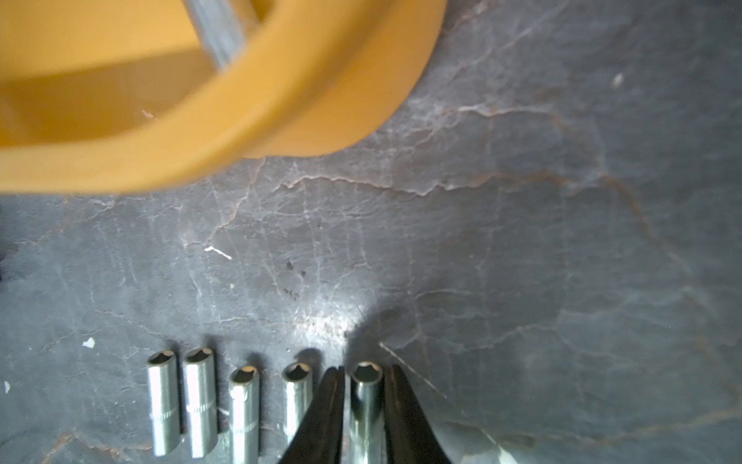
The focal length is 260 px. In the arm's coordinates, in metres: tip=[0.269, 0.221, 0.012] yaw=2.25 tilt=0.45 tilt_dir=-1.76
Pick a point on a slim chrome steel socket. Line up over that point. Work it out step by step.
Slim chrome steel socket: at (365, 410)
Where the gripper would land: (364, 379)
Offset right in the picture ≈ 0.006 m
Offset up in the picture ≈ 0.001 m
Picture right, in the arm's axes = (cos(yaw), sin(yaw)) = (cos(2.25), sin(2.25)) = (-0.628, 0.778)
Picture up, in the arm's axes = (-sin(yaw), cos(yaw)) = (-0.778, -0.628)
Move = offset right · picture right + offset up · picture up = 0.006 · (-0.628, 0.778) + 0.001 · (-0.778, -0.628) = (-0.005, 0.004) m
Goal = tip + move = (0.269, 0.221) + (-0.005, 0.004) = (0.264, 0.225) m
Distance to move = √((-0.005)² + 0.004²) = 0.006 m
Lined up before moving (within 0.02 m)? 0.006 < 0.02, so yes
